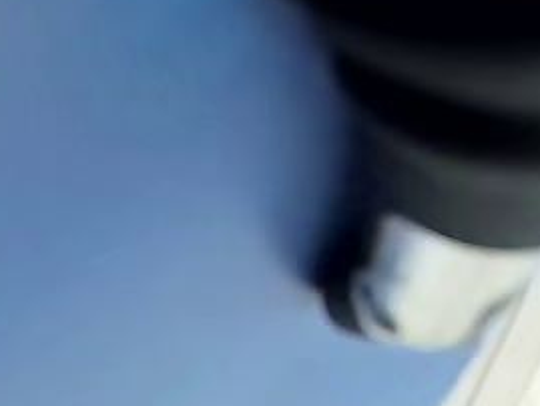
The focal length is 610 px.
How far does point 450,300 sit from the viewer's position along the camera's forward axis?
3.35 inches

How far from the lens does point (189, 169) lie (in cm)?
6.8

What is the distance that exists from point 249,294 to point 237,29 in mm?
40

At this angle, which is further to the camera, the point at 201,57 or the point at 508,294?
the point at 508,294

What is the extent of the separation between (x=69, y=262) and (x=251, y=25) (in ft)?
0.10

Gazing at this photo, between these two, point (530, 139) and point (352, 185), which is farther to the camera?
point (352, 185)

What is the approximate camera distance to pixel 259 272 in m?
0.09

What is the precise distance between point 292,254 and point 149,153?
0.03 m

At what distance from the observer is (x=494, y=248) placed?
77 millimetres

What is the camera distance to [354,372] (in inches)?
4.65

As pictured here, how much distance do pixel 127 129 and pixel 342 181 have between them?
35mm

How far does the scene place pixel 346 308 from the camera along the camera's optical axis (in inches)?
3.79

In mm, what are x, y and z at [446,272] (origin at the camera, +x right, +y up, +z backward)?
(21, -9, -82)

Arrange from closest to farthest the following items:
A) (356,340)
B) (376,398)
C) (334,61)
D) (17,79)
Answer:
(17,79)
(334,61)
(356,340)
(376,398)

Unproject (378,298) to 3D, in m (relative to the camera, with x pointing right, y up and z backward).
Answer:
(0.015, -0.013, -0.089)

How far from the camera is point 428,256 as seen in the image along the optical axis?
0.263ft

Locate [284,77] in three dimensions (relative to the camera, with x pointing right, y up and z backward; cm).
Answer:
(0.1, 1.4, -6.9)

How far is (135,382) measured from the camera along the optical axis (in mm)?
76

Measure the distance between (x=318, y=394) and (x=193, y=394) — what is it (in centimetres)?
3.3

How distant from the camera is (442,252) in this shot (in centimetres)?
7.9

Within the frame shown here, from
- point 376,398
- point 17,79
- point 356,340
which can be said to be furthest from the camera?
point 376,398

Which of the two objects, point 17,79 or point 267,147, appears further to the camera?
point 267,147
